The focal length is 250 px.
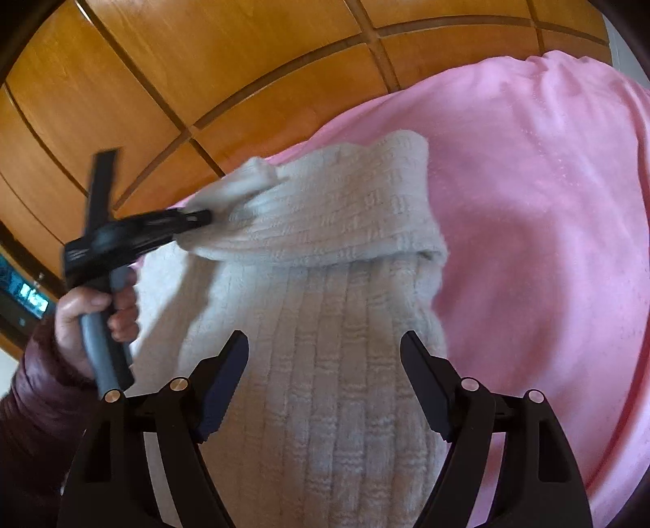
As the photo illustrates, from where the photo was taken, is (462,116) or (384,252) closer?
(384,252)

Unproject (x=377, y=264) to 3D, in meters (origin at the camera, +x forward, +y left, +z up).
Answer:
(0.168, -0.036, 0.006)

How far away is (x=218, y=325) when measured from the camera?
0.209 metres

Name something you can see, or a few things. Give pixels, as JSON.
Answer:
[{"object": "small white knit sweater", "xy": [325, 345]}, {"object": "lit display", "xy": [24, 293]}, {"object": "pink blanket", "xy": [549, 223]}]

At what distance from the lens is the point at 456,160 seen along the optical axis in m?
0.217

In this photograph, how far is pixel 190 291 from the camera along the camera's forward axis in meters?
0.264

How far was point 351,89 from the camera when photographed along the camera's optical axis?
1.159 feet

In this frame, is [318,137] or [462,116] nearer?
[462,116]

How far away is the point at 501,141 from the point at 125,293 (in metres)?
0.413

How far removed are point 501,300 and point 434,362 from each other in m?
0.098

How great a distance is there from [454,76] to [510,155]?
18.8 cm

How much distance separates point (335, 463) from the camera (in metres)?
0.111

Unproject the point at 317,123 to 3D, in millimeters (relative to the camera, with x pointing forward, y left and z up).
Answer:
(403, 11, 272)

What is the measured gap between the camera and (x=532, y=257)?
0.141m

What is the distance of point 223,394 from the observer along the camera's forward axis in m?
0.081

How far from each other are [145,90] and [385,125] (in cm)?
44.6

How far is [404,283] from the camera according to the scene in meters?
0.150

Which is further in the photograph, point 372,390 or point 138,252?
point 138,252
